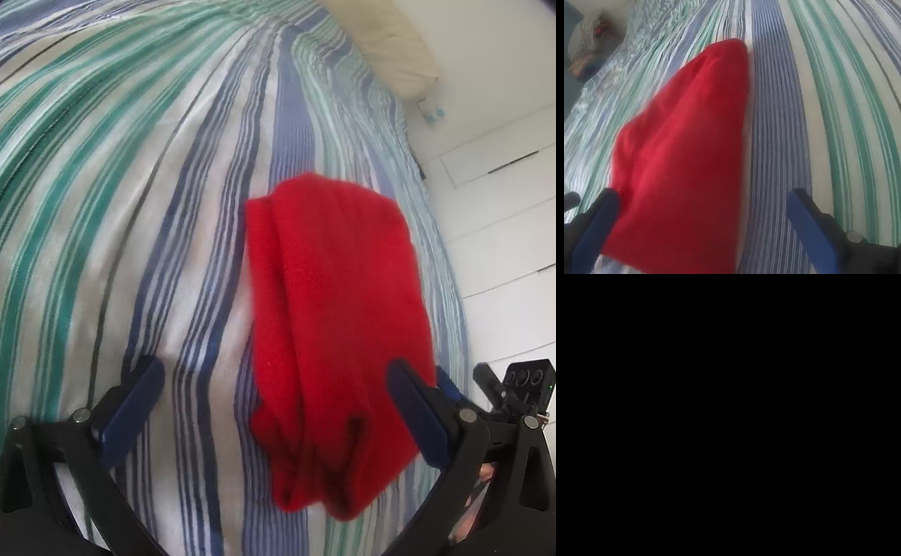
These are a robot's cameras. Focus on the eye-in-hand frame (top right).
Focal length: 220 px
Question: From the camera, how far is point 794,37 in inches? Reply in plain English.
Answer: The scene depth at point 794,37 is 8.6in.

Question: is point 734,91 closer than 10in to the camera
Yes or no?
Answer: Yes.

Question: Give the depth of point 804,186 relative to the camera. (in inches) Reply in plain English.
Answer: Measured from the camera, point 804,186 is 5.4in away.

